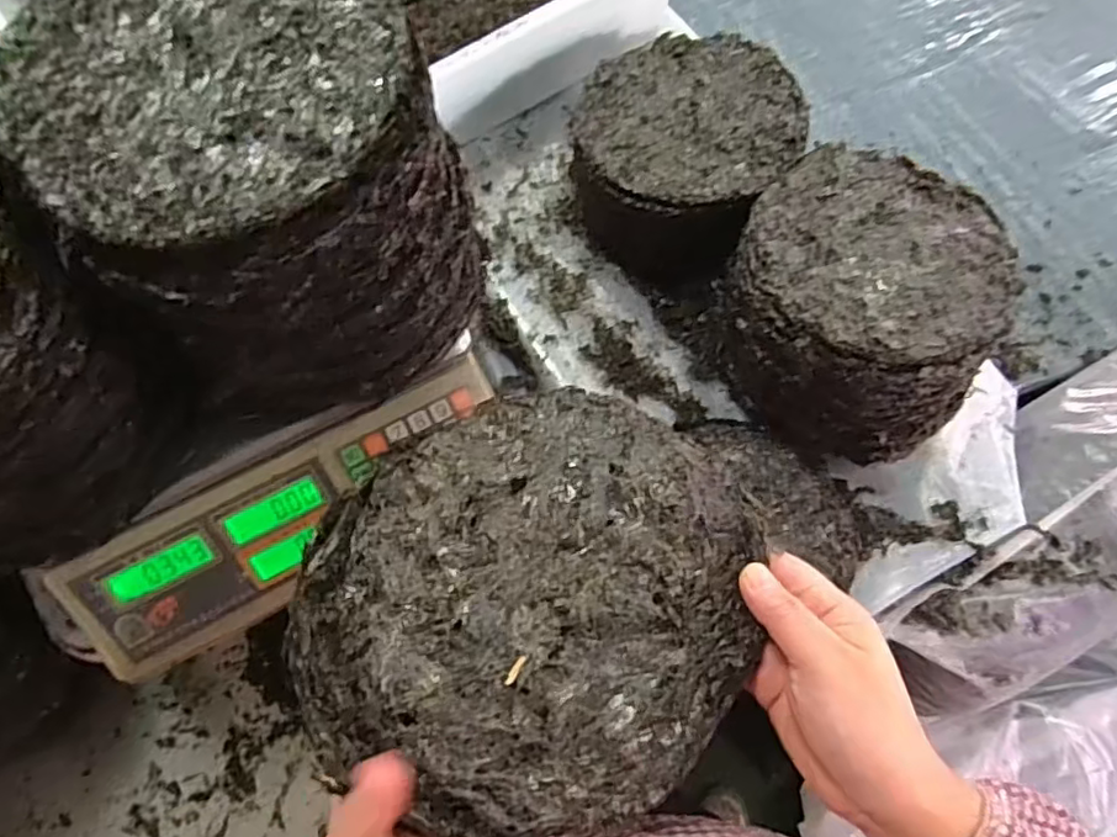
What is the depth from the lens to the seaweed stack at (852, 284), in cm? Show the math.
Edge pixels: (866, 149), (866, 465)
True span parallel to the image plane ≈ 25.4 cm
Span in pixels = 465 - 149 = 316 px
Focal length ≈ 710 px
Distance from the camera = focal length * true span / span in pixels = 710 * 25.4 / 316 = 57.1 cm
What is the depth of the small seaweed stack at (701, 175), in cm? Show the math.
Edge pixels: (668, 34), (668, 287)
True span parallel to the image plane ≈ 23.2 cm
Span in pixels = 287 - 34 = 253 px
Distance from the camera = focal length * true span / span in pixels = 710 * 23.2 / 253 = 65.1 cm
